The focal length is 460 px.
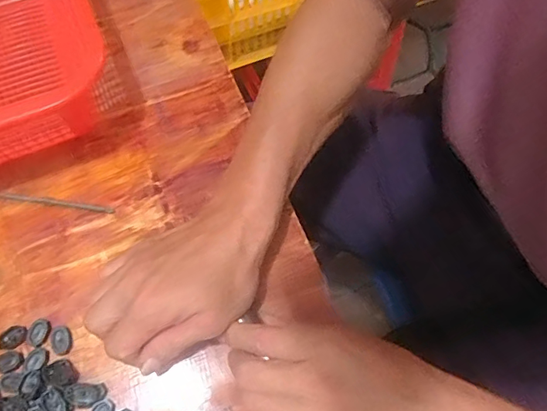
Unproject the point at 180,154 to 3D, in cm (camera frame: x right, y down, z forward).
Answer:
(-8.5, -4.6, 41.5)

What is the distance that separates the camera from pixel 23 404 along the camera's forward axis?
316 millimetres

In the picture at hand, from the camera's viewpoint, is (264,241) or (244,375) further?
(264,241)

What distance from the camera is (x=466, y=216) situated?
493 millimetres

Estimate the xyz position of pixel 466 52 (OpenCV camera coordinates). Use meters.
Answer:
(0.134, -0.107, 0.342)

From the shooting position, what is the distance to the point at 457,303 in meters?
0.492

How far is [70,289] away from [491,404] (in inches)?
12.36

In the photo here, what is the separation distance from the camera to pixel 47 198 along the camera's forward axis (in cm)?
39.1

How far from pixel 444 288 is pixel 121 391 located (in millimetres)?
339

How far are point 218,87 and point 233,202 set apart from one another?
157 millimetres

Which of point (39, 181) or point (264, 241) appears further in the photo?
point (39, 181)

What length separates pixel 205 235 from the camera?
1.066 ft

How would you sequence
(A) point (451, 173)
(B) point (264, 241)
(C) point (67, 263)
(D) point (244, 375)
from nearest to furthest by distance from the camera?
(D) point (244, 375) < (B) point (264, 241) < (C) point (67, 263) < (A) point (451, 173)

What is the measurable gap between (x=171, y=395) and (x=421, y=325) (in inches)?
11.58

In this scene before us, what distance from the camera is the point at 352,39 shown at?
0.361 m

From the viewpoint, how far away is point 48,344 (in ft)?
1.110

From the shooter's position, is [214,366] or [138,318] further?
[214,366]

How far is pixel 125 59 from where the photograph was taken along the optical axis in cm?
45.4

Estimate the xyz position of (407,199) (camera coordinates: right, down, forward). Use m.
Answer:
(0.149, -0.006, 0.536)

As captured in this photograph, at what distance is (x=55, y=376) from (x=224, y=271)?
0.154m

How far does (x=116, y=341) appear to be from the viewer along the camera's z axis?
303 mm

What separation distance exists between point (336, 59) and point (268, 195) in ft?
0.388

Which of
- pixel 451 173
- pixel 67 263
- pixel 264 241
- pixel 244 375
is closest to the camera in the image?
pixel 244 375
